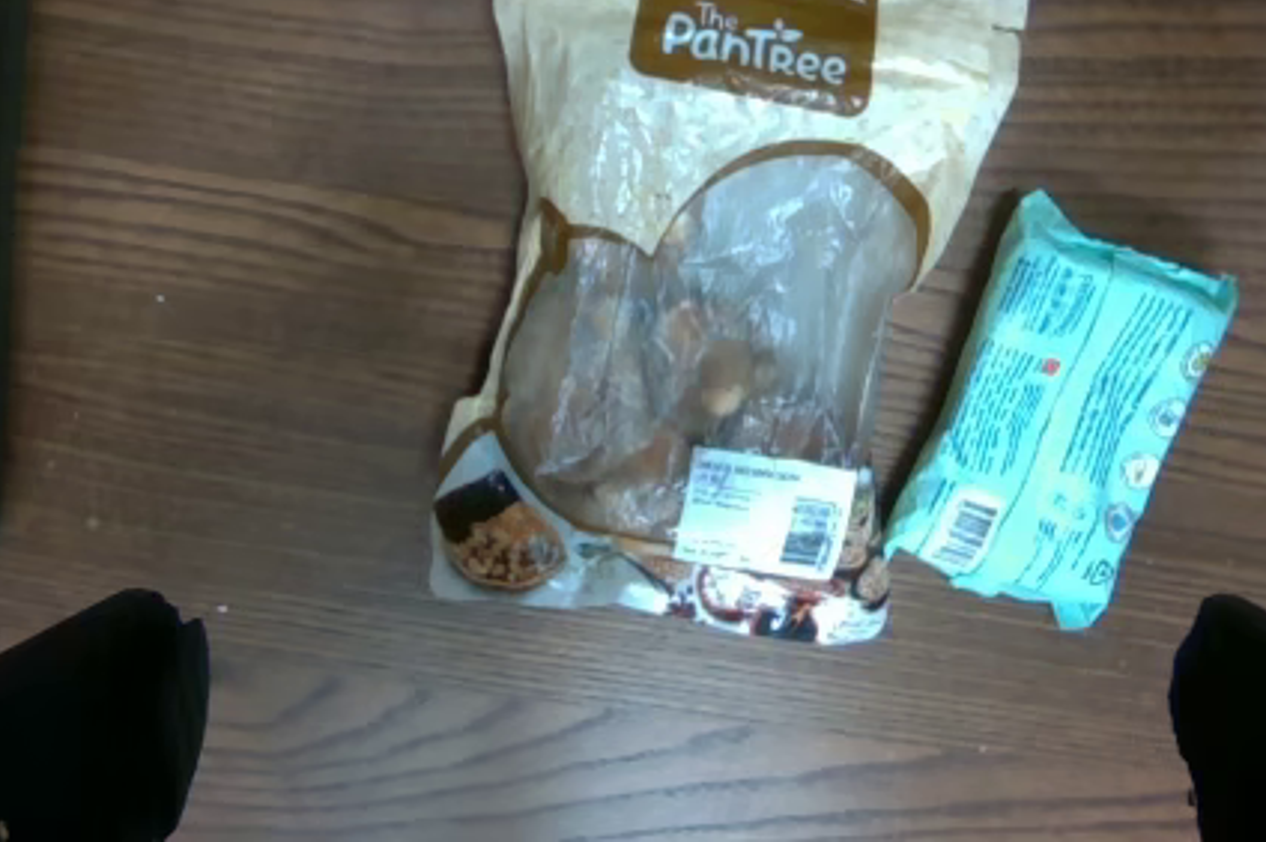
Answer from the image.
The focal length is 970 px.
Find the true width of the teal packet. I need it in centimetres.
Answer:
7.1
